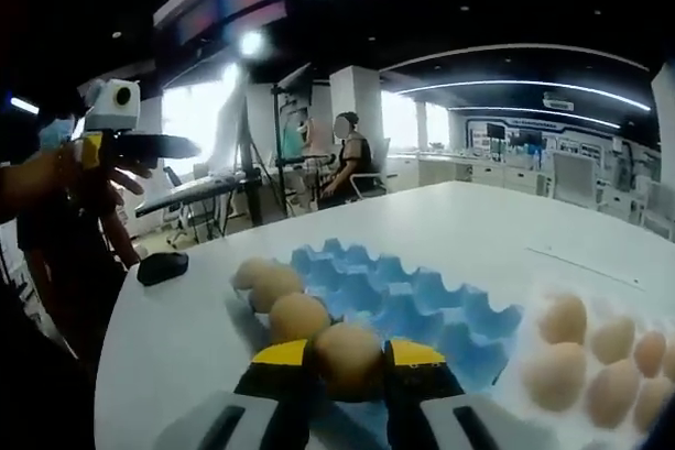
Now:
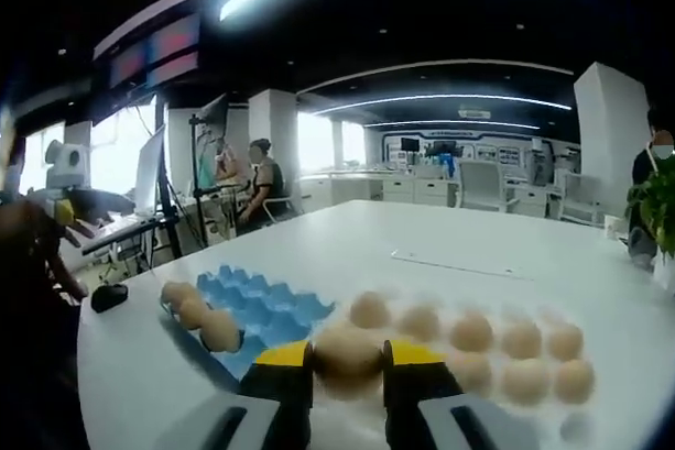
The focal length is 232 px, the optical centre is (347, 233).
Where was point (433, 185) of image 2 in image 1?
[523, 175]
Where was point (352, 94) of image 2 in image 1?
[436, 74]
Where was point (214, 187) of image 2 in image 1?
[298, 157]
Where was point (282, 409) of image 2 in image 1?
on the gripper
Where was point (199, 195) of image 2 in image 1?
[282, 164]
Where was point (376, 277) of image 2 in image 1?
[523, 272]
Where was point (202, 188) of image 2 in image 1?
[285, 158]
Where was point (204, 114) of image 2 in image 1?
[286, 84]
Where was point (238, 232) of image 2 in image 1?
[320, 206]
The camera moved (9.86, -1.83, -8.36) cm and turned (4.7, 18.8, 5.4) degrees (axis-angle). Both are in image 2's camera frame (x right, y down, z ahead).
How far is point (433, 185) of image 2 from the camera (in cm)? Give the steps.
In image 1: (523, 175)
Lens distortion: too large to triangulate
Depth ~ 241.5 cm
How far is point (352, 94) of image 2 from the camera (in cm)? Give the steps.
In image 1: (436, 74)
Lens distortion: too large to triangulate
Depth ~ 442.1 cm
